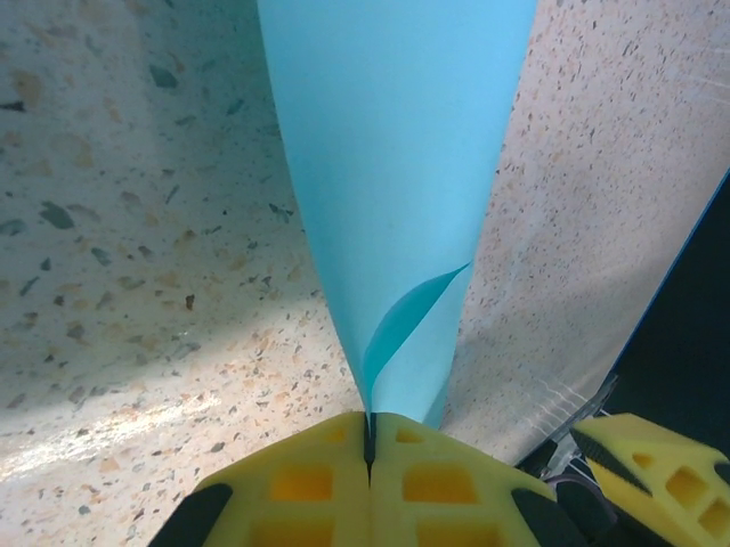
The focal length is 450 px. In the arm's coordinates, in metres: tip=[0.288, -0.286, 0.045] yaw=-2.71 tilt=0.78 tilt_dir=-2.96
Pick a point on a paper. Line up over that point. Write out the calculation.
Paper: pixel (394, 90)
Spot straight below the gripper: (277, 346)
Error right in the picture ≈ 0.037 m
Error up in the picture ≈ 0.057 m
Picture right, in the arm's axes = (cos(yaw), sin(yaw)) = (cos(-2.71), sin(-2.71)) = (-0.908, -0.418)
Picture up, in the arm's axes = (-sin(yaw), cos(yaw)) = (0.418, -0.908)
Move = error right * picture right + error up * picture up = 0.037 * (-0.908, -0.418) + 0.057 * (0.418, -0.908) = (-0.010, -0.067) m
New position = tip + move = (0.288, -0.286) + (-0.010, -0.067) = (0.278, -0.353) m
Distance to move = sqrt((-0.010)^2 + (-0.067)^2) = 0.068 m
Lined up to begin with (within 0.02 m)? 0.068 >= 0.02, so no
